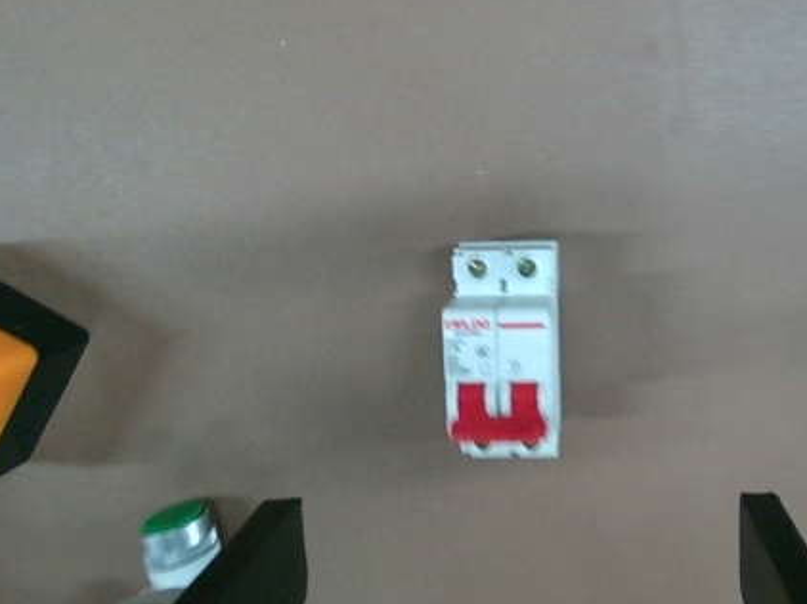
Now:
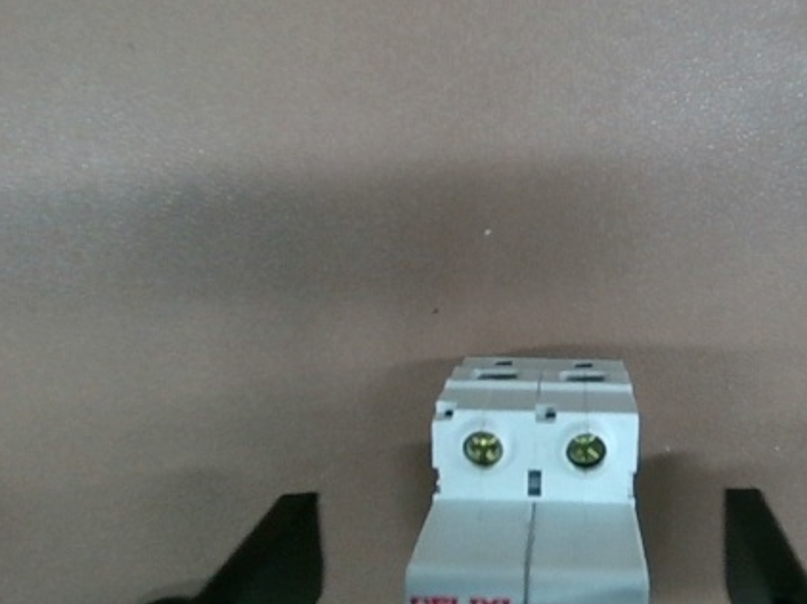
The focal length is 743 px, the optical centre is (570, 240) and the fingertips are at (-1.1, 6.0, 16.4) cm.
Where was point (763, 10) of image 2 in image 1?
[625, 44]
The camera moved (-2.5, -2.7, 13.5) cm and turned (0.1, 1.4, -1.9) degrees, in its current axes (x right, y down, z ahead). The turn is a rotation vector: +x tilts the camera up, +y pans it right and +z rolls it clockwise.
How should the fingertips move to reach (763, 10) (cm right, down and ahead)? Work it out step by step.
Same point in image 1: (625, 44)
Lens distortion: small
Without the rotation = (625, 44) rotated by (-0.1, -1.4, 1.9) degrees = (613, 47)
Parallax in x = 613 - 763 = -150 px
Pixels from centre = 613 - 570 = 43 px
Depth = (focal length * move right - pixels from centre * move ahead) / parallax = (743 * (-2.5) - 43 * 13.5) / (-150) = (-1857.5 - 580.5) / (-150) = -2438 / (-150) = 16.3 cm
Right of the camera = (x - centre x) * depth / focal length = (763 - 570) * 16.3 / 743 = 4.2 cm
Down from the camera = (y - centre y) * depth / focal length = (10 - 240) * 16.3 / 743 = -5.0 cm
Offset = (right, down, depth) - fingertips = (4.2, -5.0, 16.3) - (-1.1, 6.0, 16.4) = (5.3, -11.0, -0.1) cm
If I closed now, would that point be between the fingertips? no
